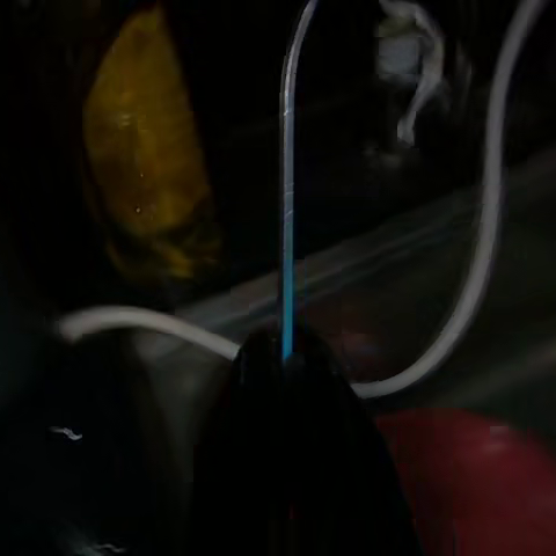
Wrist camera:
A grasp on the yellow bottle requires a jaw opening of about 71 mm.
The true length of the yellow bottle, not its pixel size, is 156 mm.
The yellow bottle sits 302 mm from the camera.
